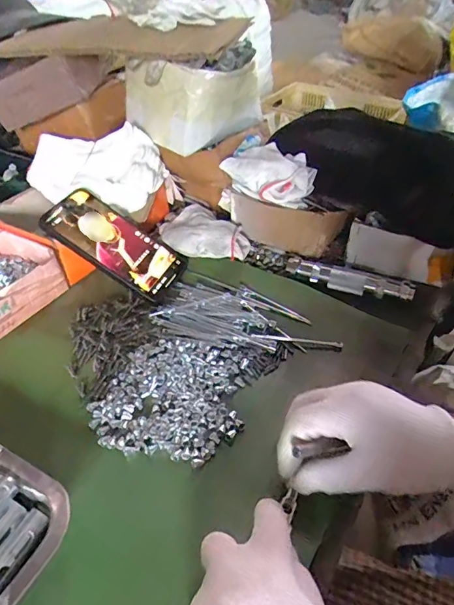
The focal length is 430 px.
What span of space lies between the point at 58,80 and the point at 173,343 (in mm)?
332

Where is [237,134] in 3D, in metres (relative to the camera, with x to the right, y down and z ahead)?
(0.014, -0.211, 0.542)

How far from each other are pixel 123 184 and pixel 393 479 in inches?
16.26

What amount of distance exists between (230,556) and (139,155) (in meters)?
0.425

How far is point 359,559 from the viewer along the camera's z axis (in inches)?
15.93

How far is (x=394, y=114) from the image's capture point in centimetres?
131.1

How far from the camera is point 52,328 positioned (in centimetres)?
45.0

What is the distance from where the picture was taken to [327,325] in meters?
0.448

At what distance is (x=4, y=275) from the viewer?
1.595ft

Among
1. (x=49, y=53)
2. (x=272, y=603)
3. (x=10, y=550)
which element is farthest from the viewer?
(x=49, y=53)

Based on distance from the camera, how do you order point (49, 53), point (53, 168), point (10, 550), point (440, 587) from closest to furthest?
1. point (10, 550)
2. point (440, 587)
3. point (49, 53)
4. point (53, 168)

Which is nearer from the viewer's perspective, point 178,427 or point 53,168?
point 178,427

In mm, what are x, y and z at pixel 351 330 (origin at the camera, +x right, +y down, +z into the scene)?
(131, 29, 451)

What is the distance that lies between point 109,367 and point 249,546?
22.0cm

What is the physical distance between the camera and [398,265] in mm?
497

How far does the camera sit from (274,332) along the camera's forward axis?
1.432 ft

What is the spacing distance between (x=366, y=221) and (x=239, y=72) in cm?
20.8

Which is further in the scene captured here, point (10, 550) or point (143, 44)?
point (143, 44)

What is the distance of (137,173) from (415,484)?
0.422 metres

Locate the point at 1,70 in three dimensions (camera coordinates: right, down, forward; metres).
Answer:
(-0.268, -0.276, 0.513)

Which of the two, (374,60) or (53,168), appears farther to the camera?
(374,60)

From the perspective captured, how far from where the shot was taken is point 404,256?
0.484 m

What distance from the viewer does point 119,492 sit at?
0.331 m
